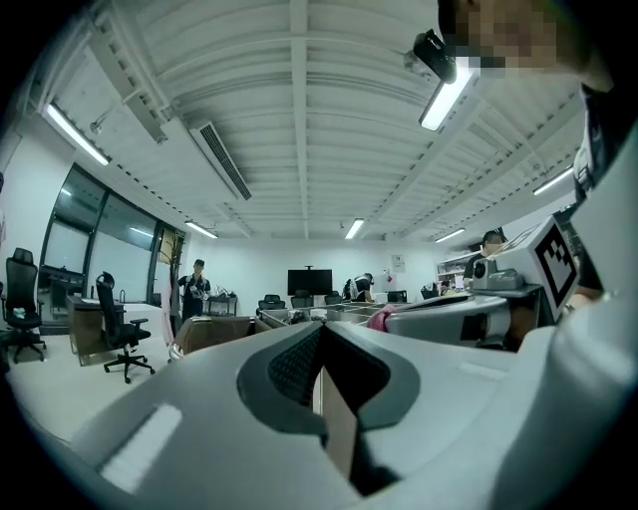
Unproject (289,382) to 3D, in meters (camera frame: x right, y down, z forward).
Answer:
(-0.017, 0.075, 0.065)

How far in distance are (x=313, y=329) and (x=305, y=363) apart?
23mm

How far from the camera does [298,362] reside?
0.075 meters

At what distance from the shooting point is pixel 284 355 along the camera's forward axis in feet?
0.213

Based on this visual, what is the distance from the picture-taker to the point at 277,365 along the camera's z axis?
6.0cm

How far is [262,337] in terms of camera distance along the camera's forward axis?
80 millimetres

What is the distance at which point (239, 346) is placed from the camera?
66 millimetres

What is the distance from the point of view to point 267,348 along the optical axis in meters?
0.066

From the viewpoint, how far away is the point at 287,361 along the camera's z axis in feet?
0.219

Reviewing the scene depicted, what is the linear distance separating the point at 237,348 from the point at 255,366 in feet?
0.063

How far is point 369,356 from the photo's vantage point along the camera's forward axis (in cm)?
6.2

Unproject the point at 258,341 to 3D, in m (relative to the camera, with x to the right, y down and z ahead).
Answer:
(-0.035, 0.054, 0.073)

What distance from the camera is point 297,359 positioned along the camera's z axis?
0.245 feet

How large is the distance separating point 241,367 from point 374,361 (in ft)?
0.196

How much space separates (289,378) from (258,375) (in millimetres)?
30

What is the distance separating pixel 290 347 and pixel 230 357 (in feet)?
0.099

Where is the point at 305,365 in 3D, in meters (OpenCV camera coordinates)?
(-0.009, 0.077, 0.082)
